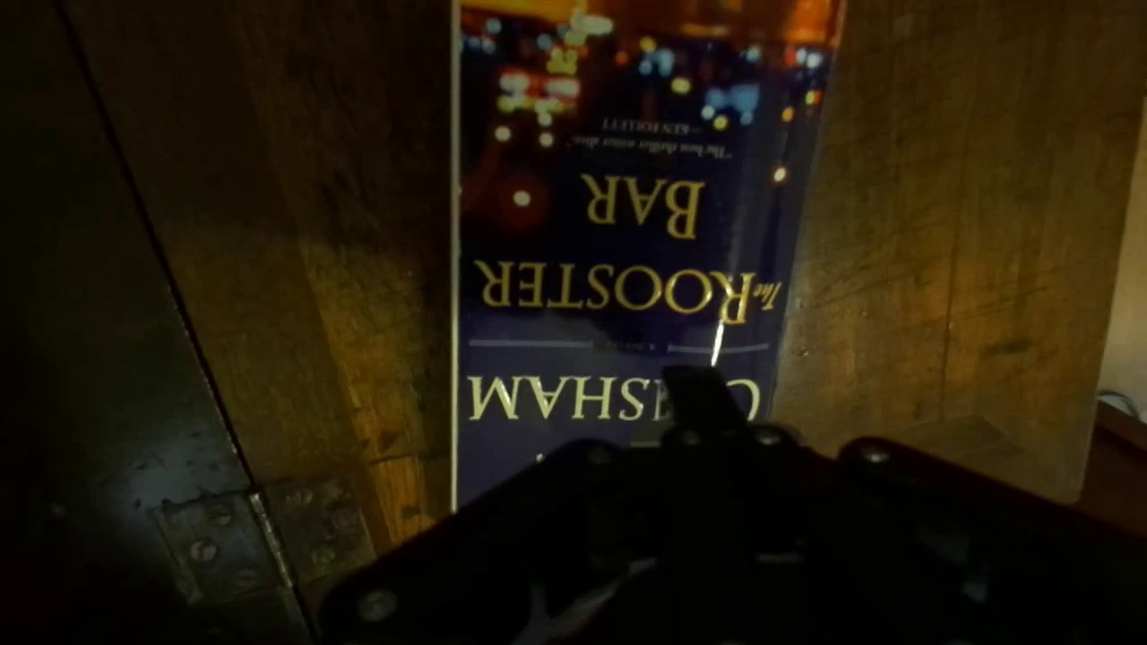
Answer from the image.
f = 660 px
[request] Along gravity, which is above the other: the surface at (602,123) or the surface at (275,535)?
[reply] The surface at (602,123).
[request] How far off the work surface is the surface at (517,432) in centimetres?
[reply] 3.2 cm.
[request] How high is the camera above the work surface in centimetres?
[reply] 21.0 cm.
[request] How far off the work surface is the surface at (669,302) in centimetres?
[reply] 3.4 cm.
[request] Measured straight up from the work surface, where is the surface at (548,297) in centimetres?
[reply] 3.2 cm.
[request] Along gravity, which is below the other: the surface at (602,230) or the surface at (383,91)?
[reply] The surface at (383,91).
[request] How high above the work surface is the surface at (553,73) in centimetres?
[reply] 3.3 cm.
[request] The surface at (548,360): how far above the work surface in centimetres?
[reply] 3.2 cm.
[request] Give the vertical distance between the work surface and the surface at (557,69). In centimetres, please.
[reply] 3.3 cm.
